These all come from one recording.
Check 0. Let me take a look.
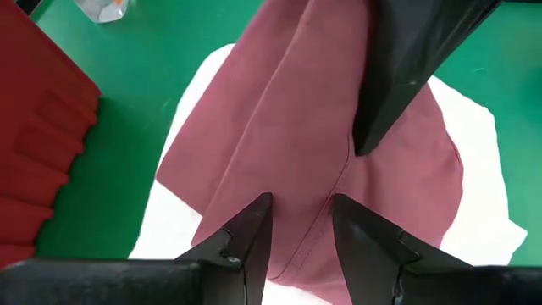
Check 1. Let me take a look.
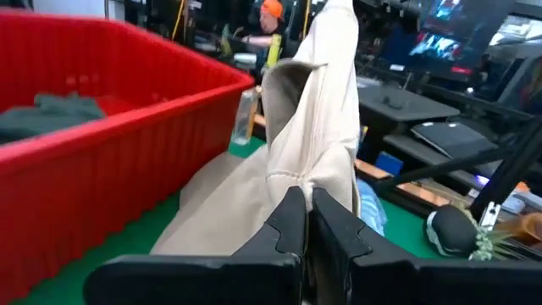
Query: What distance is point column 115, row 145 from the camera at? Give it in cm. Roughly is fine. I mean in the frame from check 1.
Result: 33 cm
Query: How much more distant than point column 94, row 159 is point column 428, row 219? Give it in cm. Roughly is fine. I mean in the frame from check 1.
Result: 25 cm
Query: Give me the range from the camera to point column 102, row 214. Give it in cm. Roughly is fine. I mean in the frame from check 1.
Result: 37 cm
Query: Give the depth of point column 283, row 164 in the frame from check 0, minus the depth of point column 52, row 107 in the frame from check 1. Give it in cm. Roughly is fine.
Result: -39 cm
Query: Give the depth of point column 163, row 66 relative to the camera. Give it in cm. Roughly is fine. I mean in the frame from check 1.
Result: 68 cm
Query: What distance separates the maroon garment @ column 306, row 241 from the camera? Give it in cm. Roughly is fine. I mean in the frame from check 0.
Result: 11 cm
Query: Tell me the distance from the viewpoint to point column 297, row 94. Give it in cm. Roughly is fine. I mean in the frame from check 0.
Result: 11 cm
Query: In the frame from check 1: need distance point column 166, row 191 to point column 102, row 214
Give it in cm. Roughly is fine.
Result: 13 cm
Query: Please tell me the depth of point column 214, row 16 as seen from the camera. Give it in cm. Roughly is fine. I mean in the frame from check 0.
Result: 32 cm
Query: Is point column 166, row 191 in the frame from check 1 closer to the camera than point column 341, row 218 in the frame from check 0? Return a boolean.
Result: False
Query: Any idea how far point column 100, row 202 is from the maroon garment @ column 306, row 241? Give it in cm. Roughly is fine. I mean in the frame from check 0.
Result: 21 cm
